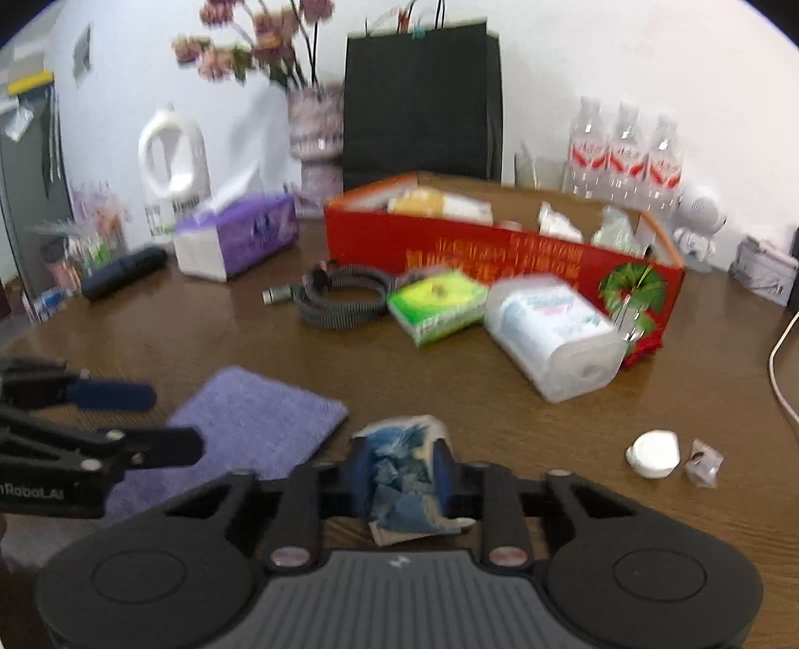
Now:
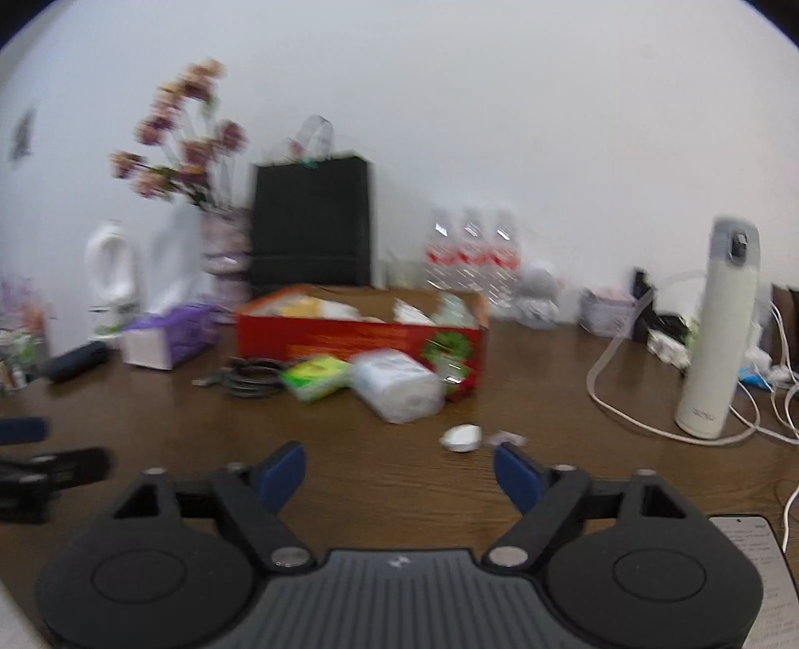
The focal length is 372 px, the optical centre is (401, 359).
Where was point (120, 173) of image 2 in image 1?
[184, 58]
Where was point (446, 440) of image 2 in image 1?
[635, 454]
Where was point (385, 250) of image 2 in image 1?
[517, 143]
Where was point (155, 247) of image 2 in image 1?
[234, 136]
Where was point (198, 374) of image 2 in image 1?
[271, 284]
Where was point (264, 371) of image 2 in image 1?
[361, 287]
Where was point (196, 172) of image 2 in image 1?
[272, 47]
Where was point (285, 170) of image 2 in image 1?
[385, 41]
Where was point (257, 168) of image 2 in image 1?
[347, 40]
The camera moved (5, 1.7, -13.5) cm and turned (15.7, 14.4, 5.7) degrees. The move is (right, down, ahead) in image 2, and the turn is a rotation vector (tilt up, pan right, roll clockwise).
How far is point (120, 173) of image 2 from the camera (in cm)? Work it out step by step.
In image 1: (184, 58)
Lens distortion: too large to triangulate
Depth by eye ≈ 60.3 cm
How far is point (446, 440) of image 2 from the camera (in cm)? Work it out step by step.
In image 1: (635, 454)
Lens distortion: too large to triangulate
Depth by eye ≈ 31.1 cm
